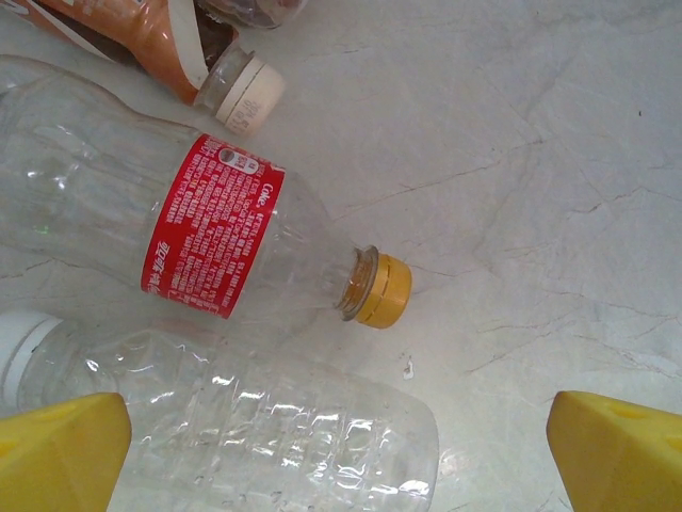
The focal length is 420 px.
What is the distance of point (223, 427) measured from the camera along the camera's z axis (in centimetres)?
13.3

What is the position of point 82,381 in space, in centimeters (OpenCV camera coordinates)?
(-8.0, 3.9, 13.2)

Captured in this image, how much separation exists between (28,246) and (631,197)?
321 mm

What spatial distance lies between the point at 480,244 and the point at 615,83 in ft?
0.534

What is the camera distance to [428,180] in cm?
22.4

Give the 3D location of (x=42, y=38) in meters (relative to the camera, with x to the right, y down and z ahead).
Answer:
(-0.125, -0.093, 0.177)

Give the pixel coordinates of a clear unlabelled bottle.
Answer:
(256, 427)

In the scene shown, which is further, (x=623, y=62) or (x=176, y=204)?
(x=623, y=62)

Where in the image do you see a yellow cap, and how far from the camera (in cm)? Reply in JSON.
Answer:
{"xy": [390, 293], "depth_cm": 16.0}

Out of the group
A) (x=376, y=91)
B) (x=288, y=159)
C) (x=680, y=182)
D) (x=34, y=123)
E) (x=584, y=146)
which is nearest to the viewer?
(x=34, y=123)

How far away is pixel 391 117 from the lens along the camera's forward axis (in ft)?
0.730

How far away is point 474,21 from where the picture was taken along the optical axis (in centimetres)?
24.9

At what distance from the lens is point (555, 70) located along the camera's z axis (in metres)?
0.263

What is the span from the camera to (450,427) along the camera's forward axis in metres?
0.207

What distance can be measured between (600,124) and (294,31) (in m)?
0.202

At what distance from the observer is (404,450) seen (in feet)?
0.457

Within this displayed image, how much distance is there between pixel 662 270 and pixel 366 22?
239 mm

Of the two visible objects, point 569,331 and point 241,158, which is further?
point 569,331

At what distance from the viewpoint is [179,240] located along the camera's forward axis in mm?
127
